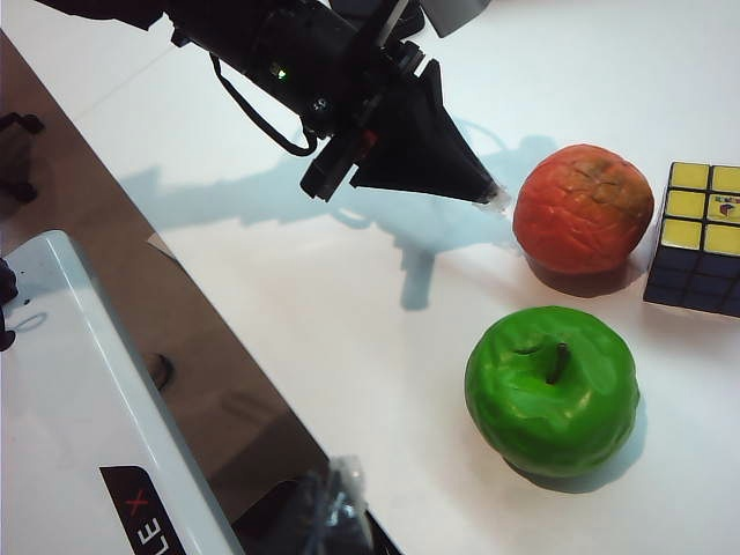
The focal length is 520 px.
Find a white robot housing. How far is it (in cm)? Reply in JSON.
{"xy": [69, 405], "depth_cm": 39.6}
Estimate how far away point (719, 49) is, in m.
0.390
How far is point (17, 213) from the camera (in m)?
1.996
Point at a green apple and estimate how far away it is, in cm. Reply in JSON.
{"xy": [554, 387], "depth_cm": 23.9}
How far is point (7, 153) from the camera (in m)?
2.254
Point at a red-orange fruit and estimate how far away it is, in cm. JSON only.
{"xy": [581, 208], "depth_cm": 27.5}
